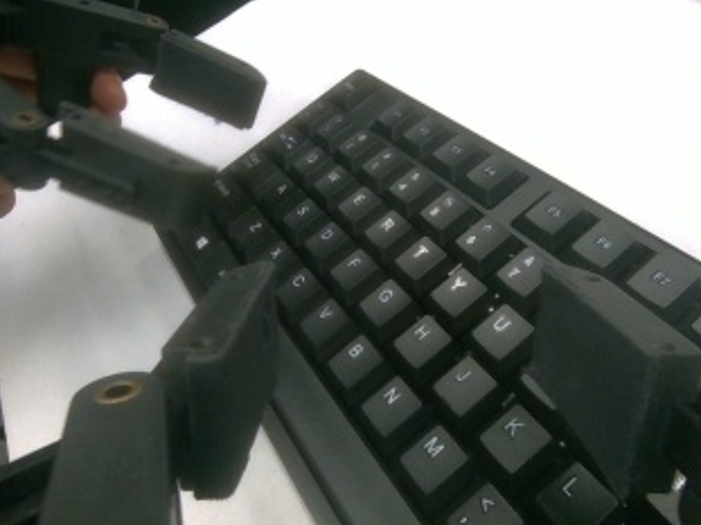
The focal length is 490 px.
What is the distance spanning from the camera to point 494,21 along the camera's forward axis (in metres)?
0.269

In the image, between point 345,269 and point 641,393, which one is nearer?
point 641,393

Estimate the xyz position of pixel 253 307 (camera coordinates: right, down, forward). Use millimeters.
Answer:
(-16, 8, 82)

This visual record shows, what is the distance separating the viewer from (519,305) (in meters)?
0.145

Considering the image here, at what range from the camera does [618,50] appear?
0.737ft

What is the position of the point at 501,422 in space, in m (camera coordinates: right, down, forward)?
(0.039, 0.041, 0.125)

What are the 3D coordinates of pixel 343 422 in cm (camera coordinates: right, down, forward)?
(-0.2, 4.6, 14.2)

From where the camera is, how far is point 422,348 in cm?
14.5

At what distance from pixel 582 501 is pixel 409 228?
3.82 inches

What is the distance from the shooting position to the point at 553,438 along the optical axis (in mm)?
120

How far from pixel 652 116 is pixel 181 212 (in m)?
0.186

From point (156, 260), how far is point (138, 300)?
2.2 centimetres

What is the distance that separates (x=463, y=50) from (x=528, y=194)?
13.0 centimetres

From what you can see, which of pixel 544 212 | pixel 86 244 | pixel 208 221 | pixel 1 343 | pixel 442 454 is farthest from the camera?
pixel 86 244

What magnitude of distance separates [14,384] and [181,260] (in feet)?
0.312

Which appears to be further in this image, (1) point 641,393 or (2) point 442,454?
(2) point 442,454

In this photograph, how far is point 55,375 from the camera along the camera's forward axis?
215 mm

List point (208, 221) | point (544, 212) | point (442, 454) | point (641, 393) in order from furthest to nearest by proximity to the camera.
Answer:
point (208, 221) → point (544, 212) → point (442, 454) → point (641, 393)

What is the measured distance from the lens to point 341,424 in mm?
142

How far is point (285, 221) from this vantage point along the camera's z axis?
196 millimetres

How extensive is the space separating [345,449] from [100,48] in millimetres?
168

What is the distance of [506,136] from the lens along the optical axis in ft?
0.706

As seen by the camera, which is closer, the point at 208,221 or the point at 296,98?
the point at 208,221
